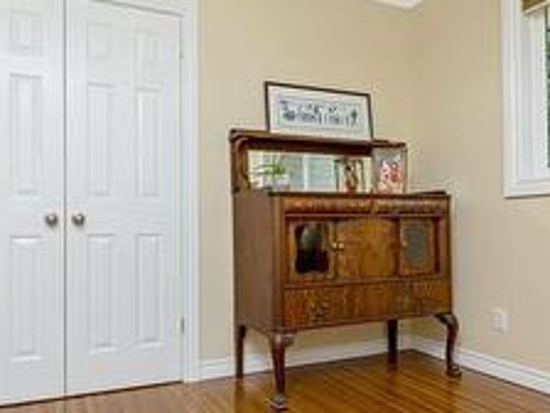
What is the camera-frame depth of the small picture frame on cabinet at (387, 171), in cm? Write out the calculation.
Opposite edges: (396, 143), (396, 193)
Real size across the line of sight ≈ 28.9 cm
Apparent size = 193 − 143 = 50 px
Focal length ≈ 480 px
Distance from the camera = focal length × real size / apparent size = 480 × 28.9 / 50 = 277.4 cm
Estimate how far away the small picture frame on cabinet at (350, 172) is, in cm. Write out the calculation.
Opposite edges: (336, 174), (370, 174)
Real size across the line of sight ≈ 19.9 cm
Apparent size = 370 − 336 = 34 px
Distance from the camera = focal length × real size / apparent size = 480 × 19.9 / 34 = 280.9 cm
